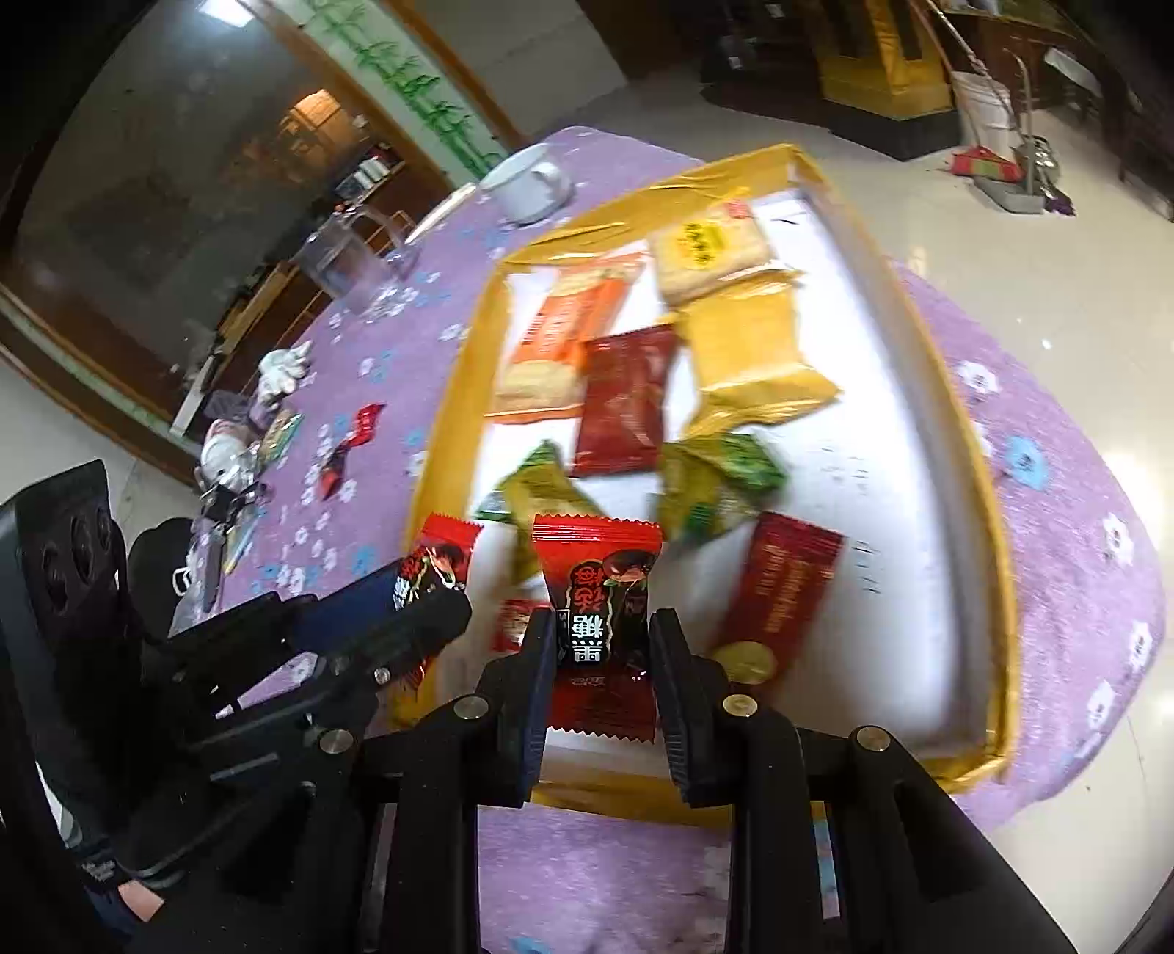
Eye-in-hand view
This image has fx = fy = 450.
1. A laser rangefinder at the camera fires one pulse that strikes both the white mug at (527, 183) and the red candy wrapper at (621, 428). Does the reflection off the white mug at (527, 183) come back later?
yes
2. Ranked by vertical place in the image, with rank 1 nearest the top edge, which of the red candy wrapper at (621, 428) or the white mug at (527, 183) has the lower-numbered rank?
the white mug
